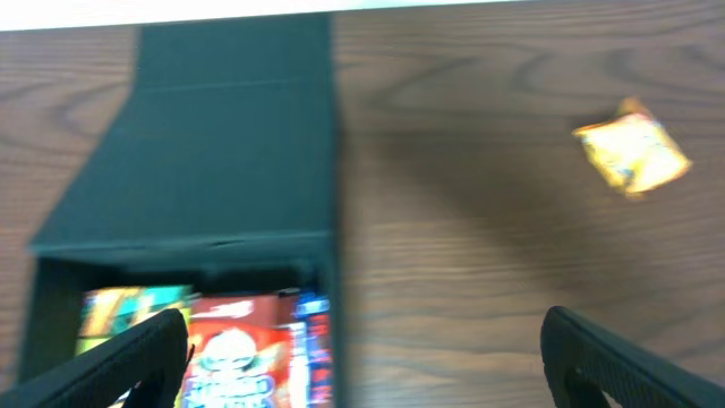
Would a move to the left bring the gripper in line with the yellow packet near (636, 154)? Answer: No
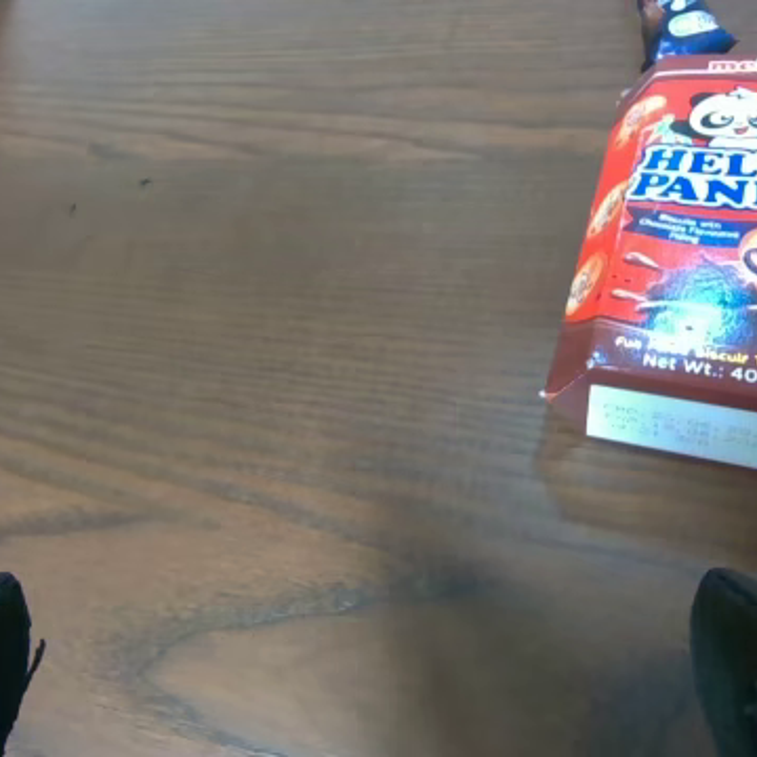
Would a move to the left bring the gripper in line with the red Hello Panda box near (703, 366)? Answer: No
